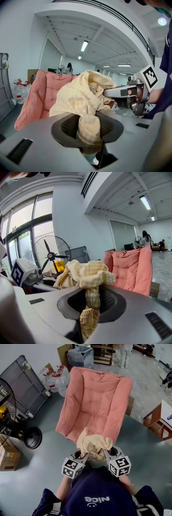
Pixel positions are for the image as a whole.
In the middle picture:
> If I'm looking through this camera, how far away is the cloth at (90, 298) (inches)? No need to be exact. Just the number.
3
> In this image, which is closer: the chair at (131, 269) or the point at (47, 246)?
chair at (131, 269)
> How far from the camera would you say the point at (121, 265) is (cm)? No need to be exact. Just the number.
62
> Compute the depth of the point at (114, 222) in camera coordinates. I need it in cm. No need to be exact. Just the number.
243
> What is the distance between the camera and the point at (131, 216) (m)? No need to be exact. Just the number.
2.34
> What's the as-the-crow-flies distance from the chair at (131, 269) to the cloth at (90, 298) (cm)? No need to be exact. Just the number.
69
